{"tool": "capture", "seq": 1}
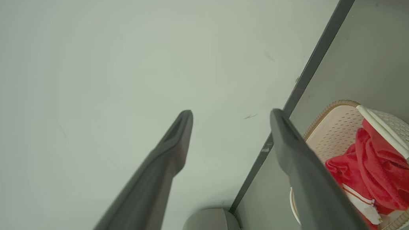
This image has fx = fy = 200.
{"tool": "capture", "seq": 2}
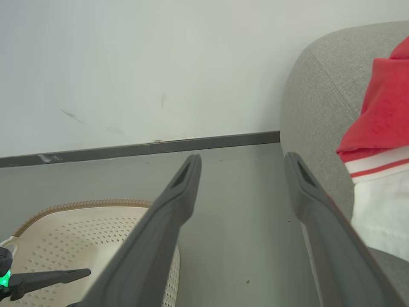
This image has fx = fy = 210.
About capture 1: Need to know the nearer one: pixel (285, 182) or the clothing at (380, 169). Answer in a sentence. Weighing pixel (285, 182) against the clothing at (380, 169) for camera distance, the nearer is the clothing at (380, 169).
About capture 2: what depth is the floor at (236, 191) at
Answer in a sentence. Seen from the camera, the floor at (236, 191) lies at a depth of 53.6 centimeters.
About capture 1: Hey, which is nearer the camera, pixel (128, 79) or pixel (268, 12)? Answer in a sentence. Comparing how far pixel (128, 79) and pixel (268, 12) are from the camera, the nearer is pixel (268, 12).
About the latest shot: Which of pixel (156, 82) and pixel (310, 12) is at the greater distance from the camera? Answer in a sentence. Of pixel (156, 82) and pixel (310, 12), the more distant from the viewpoint is pixel (156, 82).
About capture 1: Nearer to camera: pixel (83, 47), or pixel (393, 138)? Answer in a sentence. Measured from the camera, the closer of pixel (83, 47) and pixel (393, 138) is pixel (393, 138).
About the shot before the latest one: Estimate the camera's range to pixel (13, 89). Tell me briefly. Pixel (13, 89) is at a depth of 57.1 centimeters.
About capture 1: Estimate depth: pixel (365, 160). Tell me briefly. The distance between the lens and pixel (365, 160) is 31.3 centimeters.
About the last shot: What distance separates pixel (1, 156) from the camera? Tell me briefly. Pixel (1, 156) sits 75.2 centimeters from the camera.
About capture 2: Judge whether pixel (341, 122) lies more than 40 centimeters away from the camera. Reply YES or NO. NO
